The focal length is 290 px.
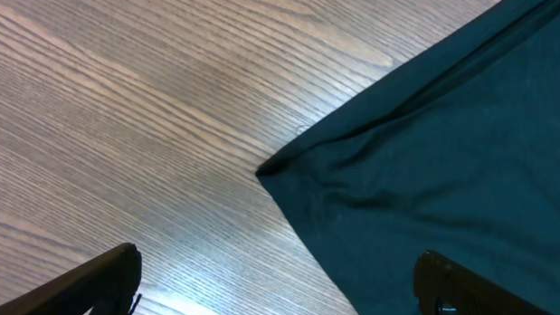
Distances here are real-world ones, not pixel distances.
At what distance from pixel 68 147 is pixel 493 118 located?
15.26 inches

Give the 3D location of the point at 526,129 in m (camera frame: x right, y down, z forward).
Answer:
(0.230, -0.026, 0.271)

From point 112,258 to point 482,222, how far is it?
30.8cm

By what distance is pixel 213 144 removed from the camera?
0.864ft

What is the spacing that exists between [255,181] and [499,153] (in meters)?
0.23

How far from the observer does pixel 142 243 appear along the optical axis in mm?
268

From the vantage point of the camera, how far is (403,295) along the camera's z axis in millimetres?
278

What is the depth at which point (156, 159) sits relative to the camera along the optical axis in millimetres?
263

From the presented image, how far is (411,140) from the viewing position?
26.8cm

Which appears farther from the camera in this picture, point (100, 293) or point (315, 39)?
point (315, 39)

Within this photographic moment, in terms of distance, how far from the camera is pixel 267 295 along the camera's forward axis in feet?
0.90

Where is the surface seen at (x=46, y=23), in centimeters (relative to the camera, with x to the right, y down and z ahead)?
(-20.2, -11.7, 25.1)

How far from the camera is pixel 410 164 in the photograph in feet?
0.88

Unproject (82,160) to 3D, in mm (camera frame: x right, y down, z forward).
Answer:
(-177, 3, 261)

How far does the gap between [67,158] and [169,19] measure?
6.06 inches

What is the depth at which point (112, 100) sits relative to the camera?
0.26 meters

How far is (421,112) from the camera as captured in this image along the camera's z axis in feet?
0.88

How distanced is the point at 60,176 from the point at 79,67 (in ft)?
0.33

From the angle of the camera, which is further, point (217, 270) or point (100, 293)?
point (217, 270)

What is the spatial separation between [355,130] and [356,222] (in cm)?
8.4
